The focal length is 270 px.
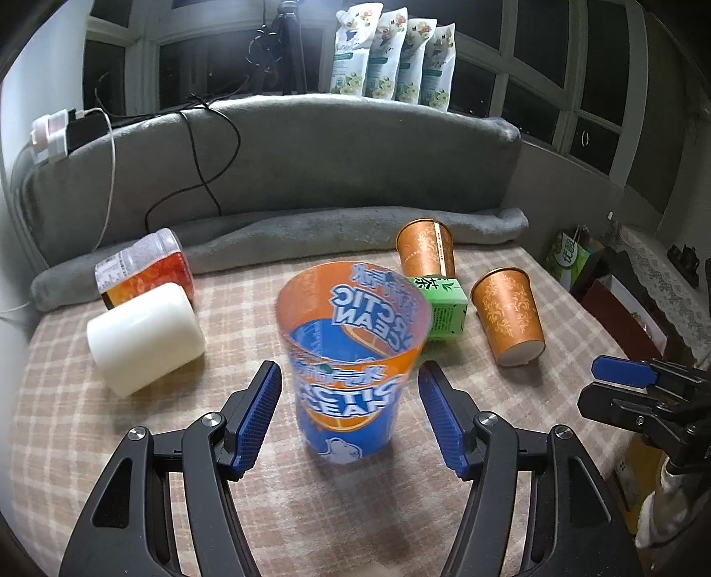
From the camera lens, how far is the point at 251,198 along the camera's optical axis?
1.037 feet

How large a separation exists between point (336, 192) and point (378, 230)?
7.7cm

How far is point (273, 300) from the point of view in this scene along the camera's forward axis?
0.287m

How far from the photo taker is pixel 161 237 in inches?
8.59

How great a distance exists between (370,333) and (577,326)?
13.30 inches

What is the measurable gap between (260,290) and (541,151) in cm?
56.5

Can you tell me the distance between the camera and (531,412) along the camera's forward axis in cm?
19.5

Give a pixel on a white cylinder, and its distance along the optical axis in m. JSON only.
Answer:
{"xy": [145, 337], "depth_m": 0.162}

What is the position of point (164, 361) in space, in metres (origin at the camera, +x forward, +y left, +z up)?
(0.176, 0.148, -0.052)

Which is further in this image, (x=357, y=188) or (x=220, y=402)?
(x=357, y=188)

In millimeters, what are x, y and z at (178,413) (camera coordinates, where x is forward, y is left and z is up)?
(177, 141, -98)

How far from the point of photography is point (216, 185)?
0.287 m

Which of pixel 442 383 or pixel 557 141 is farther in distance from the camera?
pixel 557 141

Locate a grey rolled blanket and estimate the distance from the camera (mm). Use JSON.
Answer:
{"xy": [310, 231], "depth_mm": 328}

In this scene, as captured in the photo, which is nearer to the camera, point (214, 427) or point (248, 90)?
point (214, 427)

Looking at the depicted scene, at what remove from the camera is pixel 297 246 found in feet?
1.075

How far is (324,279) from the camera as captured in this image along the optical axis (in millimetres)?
134

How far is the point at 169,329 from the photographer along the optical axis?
6.90 inches

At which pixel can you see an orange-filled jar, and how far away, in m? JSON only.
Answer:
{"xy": [145, 273], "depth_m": 0.200}

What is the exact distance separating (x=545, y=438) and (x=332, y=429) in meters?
0.097
